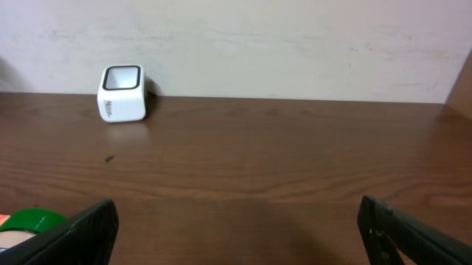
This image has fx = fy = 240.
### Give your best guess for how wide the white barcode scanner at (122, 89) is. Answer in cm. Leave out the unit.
8.9

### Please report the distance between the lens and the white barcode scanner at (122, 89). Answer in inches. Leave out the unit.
18.7

